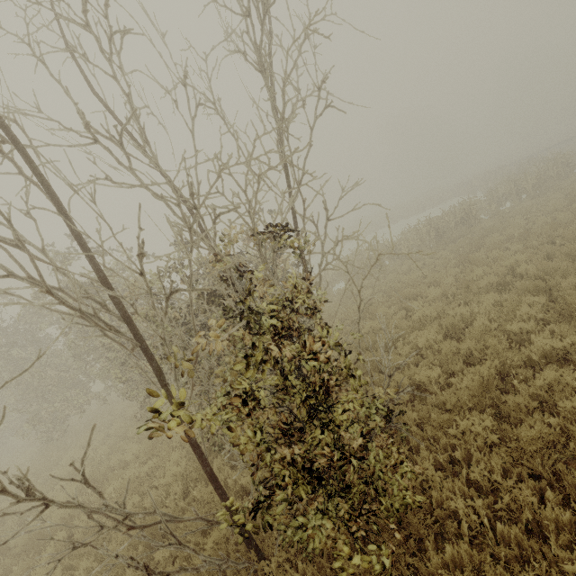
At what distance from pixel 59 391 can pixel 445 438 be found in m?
14.2

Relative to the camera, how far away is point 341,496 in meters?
2.23

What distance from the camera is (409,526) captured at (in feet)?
12.3

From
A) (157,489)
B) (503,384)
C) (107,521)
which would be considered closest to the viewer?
(503,384)

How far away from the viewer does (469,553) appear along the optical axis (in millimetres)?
3174

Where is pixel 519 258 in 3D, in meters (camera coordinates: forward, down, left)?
(9.23, -0.94, -7.43)

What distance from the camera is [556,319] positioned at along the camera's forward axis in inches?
249

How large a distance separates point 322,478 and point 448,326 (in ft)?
23.0

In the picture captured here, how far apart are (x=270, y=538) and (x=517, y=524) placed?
3.23 meters

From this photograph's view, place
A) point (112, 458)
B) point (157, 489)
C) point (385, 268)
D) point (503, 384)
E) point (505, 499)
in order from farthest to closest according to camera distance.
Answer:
point (385, 268) → point (112, 458) → point (157, 489) → point (503, 384) → point (505, 499)

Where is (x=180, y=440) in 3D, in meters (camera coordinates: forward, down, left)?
(8.66, 4.59, 3.23)

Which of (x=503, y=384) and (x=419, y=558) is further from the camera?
(x=503, y=384)

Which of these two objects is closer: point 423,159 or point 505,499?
point 505,499

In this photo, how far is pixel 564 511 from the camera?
10.3 ft

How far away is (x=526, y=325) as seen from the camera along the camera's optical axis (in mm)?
6148

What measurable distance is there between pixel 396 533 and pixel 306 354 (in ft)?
5.64

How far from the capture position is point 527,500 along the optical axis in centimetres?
331

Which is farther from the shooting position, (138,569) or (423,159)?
(423,159)

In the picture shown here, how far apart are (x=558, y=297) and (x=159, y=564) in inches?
380
